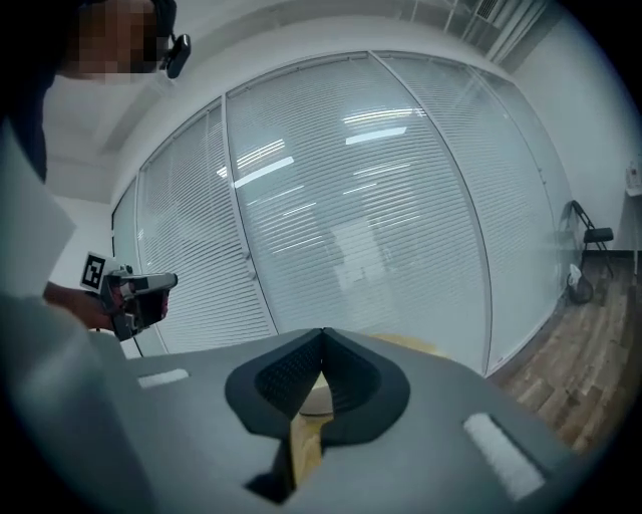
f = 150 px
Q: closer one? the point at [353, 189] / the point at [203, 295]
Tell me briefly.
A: The point at [353, 189] is in front.
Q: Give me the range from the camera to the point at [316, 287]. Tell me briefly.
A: Looks like 64.9 cm.
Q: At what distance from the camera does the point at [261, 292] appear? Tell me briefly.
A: It's 67.1 cm away.
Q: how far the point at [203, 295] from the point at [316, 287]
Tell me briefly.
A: They're about 66.9 cm apart.
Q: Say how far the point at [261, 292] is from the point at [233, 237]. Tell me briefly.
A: Approximately 30.9 cm.
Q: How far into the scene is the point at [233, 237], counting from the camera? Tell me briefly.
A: The depth is 68.8 cm.
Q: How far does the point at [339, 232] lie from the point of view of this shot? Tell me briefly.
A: I'd estimate 63.0 cm.
